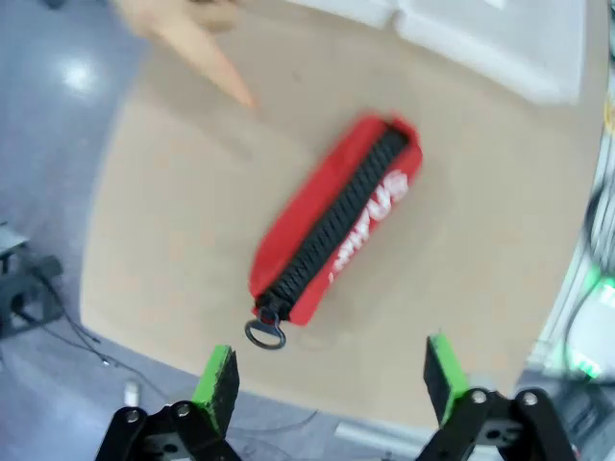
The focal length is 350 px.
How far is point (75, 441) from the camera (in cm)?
148.5
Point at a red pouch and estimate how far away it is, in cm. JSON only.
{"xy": [337, 222], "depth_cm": 26.5}
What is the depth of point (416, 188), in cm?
35.5
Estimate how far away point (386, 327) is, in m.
0.38
